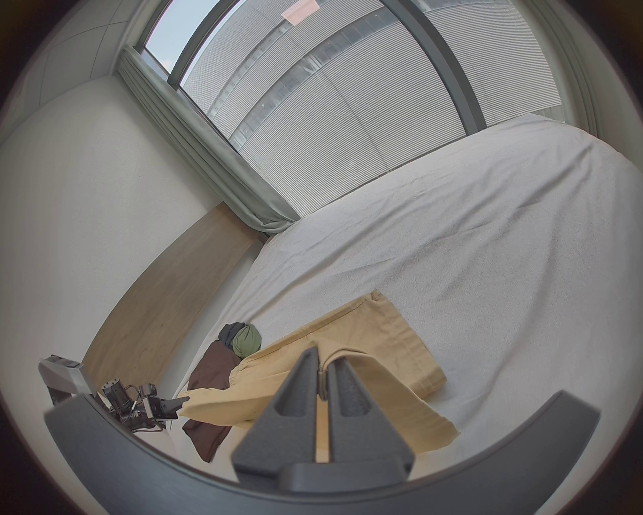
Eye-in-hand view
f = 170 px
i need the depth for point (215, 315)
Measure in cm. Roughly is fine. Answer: 96 cm
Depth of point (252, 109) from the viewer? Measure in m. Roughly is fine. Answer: 0.88 m
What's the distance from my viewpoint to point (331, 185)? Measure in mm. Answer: 1140 mm
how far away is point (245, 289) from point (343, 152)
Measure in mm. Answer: 1006 mm
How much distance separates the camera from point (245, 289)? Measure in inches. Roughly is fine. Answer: 35 in
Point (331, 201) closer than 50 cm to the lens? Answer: no
